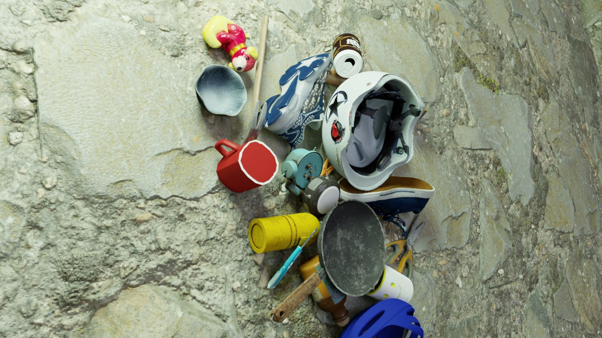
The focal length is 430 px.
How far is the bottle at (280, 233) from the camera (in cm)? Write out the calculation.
Edge pixels: (248, 237), (320, 226)
Physical size across the view ≈ 15.1 cm
Size in pixels = sqrt((320 - 248)^2 + (237 - 226)^2) = 73 px
Depth = focal length * physical size / size in pixels = 430 * 15.1 / 73 = 88.9 cm
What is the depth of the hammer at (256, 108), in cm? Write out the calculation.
Edge pixels: (268, 17), (250, 141)
Physical size across the view ≈ 26.8 cm
Size in pixels = sqrt((268 - 250)^2 + (141 - 17)^2) = 125 px
Depth = focal length * physical size / size in pixels = 430 * 26.8 / 125 = 92.2 cm
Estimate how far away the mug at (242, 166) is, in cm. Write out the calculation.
Edge pixels: (216, 167), (278, 167)
Physical size across the view ≈ 12.2 cm
Size in pixels = 278 - 216 = 62 px
Depth = focal length * physical size / size in pixels = 430 * 12.2 / 62 = 84.6 cm
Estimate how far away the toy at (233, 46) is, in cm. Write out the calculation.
Edge pixels: (209, 19), (253, 66)
Physical size across the view ≈ 13.8 cm
Size in pixels = sqrt((253 - 209)^2 + (66 - 19)^2) = 64 px
Depth = focal length * physical size / size in pixels = 430 * 13.8 / 64 = 92.7 cm
